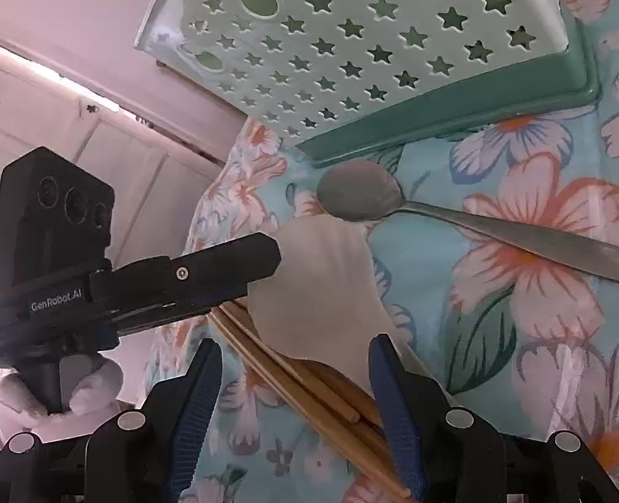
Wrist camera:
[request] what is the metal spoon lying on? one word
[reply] tablecloth
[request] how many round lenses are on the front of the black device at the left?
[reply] three lenses
[request] Figure out the depth difference between the door at <10, 129> and the closer basket at <378, 6>
Answer in a sentence.
[reply] It's 117.9 centimeters farther away.
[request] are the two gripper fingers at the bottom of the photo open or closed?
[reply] open
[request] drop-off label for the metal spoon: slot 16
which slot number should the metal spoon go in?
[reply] the metal spoon should go in slot 16.
